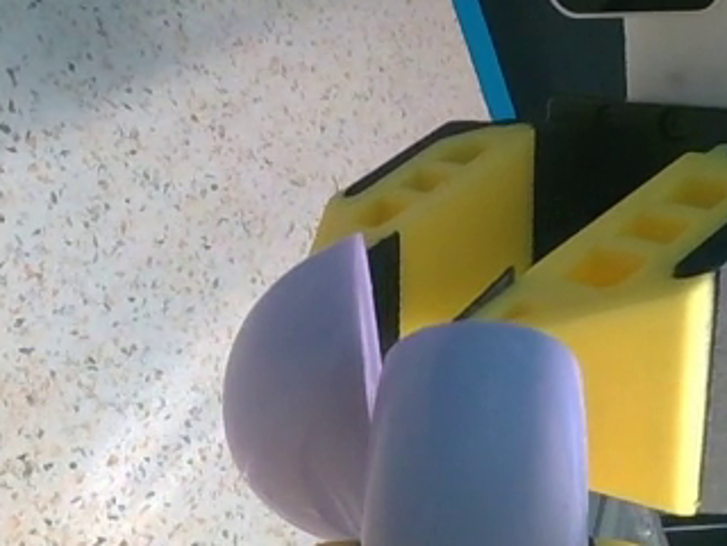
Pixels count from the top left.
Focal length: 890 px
Query: Camera distance of the spot at pixel (594, 230)? (Unit: millimeters) Leave out the unit.
Result: 130
Query: distance from the spot at pixel (19, 274) to the spot at pixel (594, 230)? (Unit: millimeters) Leave out the unit.
Result: 167
Query: Say how far the spot at pixel (400, 219) is from the spot at pixel (539, 192). (Unit: millimeters) Leave out the unit.
Result: 35
Query: At what distance from the camera does the spot at pixel (19, 274) appear? (Unit: millimeters) Leave out the unit.
Result: 242
Query: Work out how much farther the spot at pixel (51, 53) lies from the camera than the spot at pixel (539, 192) does. (Unit: millimeters) Leave out the unit.
Result: 88
Query: What distance separates the spot at pixel (51, 53) from the spot at pixel (503, 271)? (Unit: millimeters) Leave out the unit.
Result: 160
